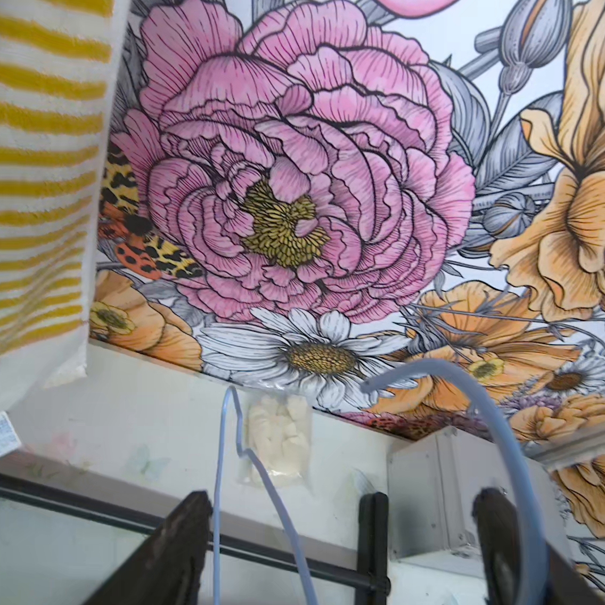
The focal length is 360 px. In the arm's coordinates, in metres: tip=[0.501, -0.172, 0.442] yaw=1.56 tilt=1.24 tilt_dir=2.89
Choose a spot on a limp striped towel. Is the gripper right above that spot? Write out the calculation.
Limp striped towel: at (5, 307)
Where the gripper would land: (114, 599)
Offset right in the image ≈ -0.133 m
Offset up in the image ≈ 0.109 m
Image right, in the arm's axes = (cos(yaw), sin(yaw)) = (cos(1.56), sin(1.56)) = (0.011, 1.000)
Image up, in the arm's axes = (-sin(yaw), cos(yaw)) = (-1.000, 0.011)
Move = offset right * image right + offset up * image up = -0.133 * (0.011, 1.000) + 0.109 * (-1.000, 0.011) = (-0.110, -0.132) m
New position = tip + move = (0.501, -0.172) + (-0.110, -0.132) = (0.391, -0.304) m
Length of the move = sqrt((-0.110)^2 + (-0.132)^2) = 0.172 m
Lined up (within 0.02 m)? 0.172 >= 0.02, so no
